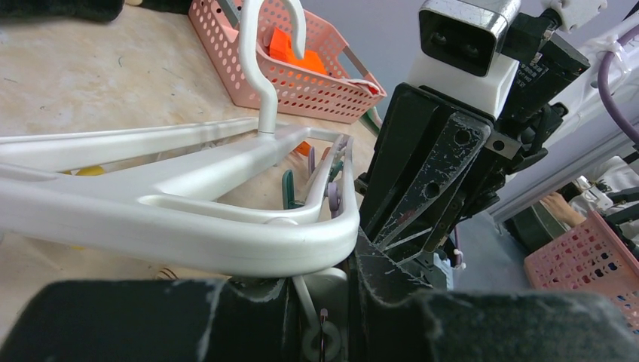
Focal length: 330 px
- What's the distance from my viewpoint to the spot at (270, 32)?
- Roughly 0.58 m
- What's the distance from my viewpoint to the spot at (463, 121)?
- Roughly 0.17 m
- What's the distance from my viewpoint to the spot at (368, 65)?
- Roughly 0.74 m
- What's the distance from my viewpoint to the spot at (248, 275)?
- Roughly 0.08 m
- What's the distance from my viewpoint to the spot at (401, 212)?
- Roughly 0.18 m
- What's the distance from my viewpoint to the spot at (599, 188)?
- Roughly 1.12 m
